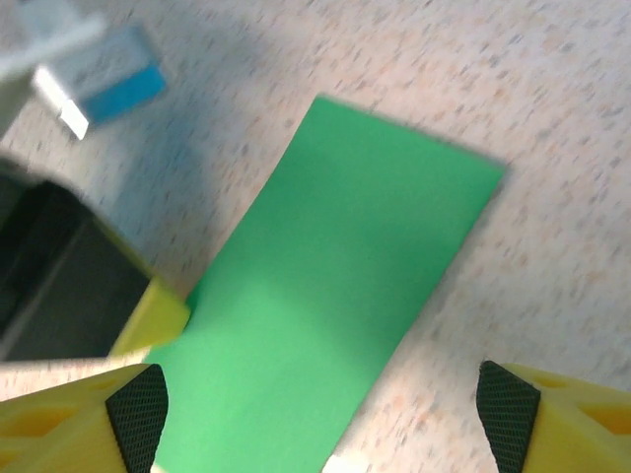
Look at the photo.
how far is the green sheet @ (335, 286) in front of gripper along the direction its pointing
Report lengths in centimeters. about 7.9 centimeters
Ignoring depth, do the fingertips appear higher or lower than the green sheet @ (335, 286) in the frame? lower
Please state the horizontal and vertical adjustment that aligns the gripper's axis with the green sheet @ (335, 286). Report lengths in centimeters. 0.7 centimeters right; 2.4 centimeters down
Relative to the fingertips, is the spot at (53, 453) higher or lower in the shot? lower
